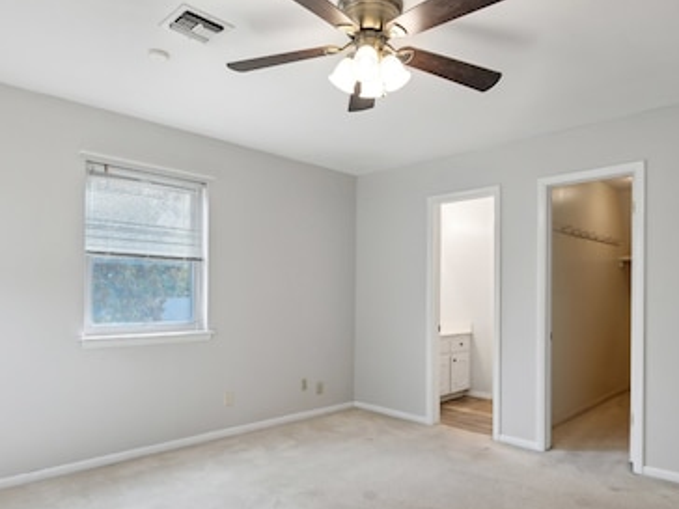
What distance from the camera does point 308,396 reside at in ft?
15.7

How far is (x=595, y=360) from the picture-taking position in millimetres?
5061

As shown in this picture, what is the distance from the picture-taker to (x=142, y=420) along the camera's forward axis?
12.1 feet

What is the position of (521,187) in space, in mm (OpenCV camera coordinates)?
(1540, -544, 3978)

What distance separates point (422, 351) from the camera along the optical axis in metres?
4.61

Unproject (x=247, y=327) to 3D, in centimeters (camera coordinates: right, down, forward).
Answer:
(-82, 68, 438)

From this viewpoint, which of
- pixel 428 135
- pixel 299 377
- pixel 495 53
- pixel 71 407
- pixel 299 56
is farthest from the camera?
pixel 299 377

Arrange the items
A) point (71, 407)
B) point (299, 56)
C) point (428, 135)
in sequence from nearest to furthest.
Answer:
point (299, 56)
point (71, 407)
point (428, 135)

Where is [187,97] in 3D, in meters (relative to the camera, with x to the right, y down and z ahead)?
(-1.00, -1.03, 3.41)

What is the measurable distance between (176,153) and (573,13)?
3.00 metres

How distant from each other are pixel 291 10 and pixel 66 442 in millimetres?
3105

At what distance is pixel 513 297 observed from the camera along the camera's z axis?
3.95 meters

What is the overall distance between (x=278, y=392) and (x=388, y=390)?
1148 millimetres

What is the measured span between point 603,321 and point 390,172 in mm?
2980

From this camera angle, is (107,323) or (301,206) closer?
(107,323)

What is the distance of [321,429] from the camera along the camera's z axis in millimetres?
4302

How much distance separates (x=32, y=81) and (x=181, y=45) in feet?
3.93

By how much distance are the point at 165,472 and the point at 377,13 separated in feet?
10.3

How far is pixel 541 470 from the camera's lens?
3222 millimetres

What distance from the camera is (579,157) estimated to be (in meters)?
3.66

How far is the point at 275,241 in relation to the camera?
4.64 metres

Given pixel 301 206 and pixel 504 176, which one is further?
pixel 301 206

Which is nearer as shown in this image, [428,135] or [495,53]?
[495,53]
